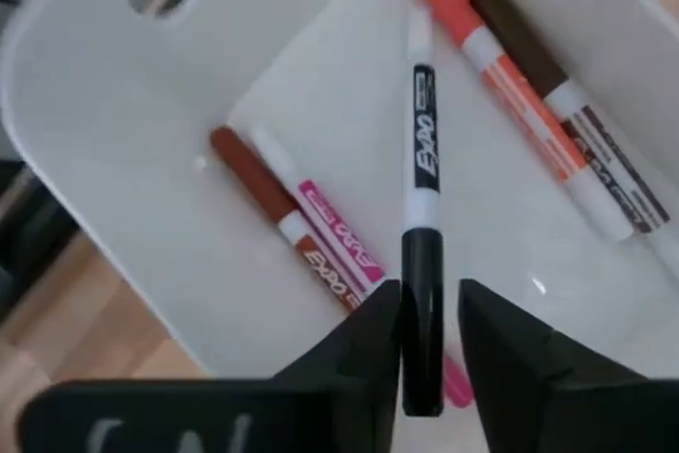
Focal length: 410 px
alignment offset from the gripper axis to the brown pen seen at (x=594, y=126) (meters; positive means right and down) ... (+0.060, -0.041)
sideways offset of the red pen seen at (x=273, y=206) from fingertips (meters; positive means right) ... -0.057
jaws-to-pink pen seen at (x=330, y=233) translation (meters; count right and down and forward as positive) ... (-0.035, -0.002, +0.047)
left or right from the gripper to the orange pen seen at (x=524, y=113) ... right
tool-frame up/down offset to the black Expo marker seen at (x=423, y=239) (meters; positive means down) ... -0.021
